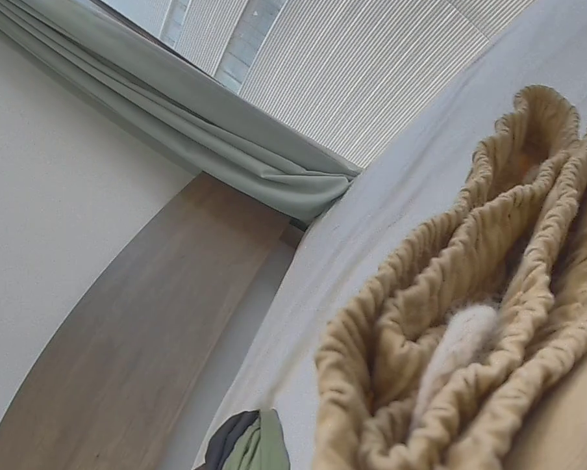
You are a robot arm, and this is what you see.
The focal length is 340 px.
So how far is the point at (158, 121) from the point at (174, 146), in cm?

11.3 cm.

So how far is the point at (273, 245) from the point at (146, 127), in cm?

62.5 cm.

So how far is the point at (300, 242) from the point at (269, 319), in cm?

39.9 cm.

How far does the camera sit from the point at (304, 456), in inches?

11.6 in.

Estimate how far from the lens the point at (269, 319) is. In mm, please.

901 mm.

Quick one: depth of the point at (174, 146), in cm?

122.4 cm.

